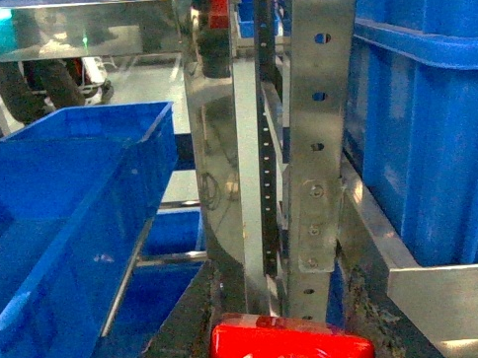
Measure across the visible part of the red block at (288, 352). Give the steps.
Real size ≈ 2.9 cm
Edge pixels: (210, 352), (373, 352)
Size in pixels = 373 − 210 = 163 px
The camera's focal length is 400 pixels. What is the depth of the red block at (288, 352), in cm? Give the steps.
Depth = focal length × real size ÷ size in pixels = 400 × 2.9 ÷ 163 = 7.1 cm
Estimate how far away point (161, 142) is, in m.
0.888
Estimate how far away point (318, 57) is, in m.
0.320
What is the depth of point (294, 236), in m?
0.422
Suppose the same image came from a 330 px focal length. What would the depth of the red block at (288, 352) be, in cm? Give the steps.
Depth = focal length × real size ÷ size in pixels = 330 × 2.9 ÷ 163 = 5.9 cm
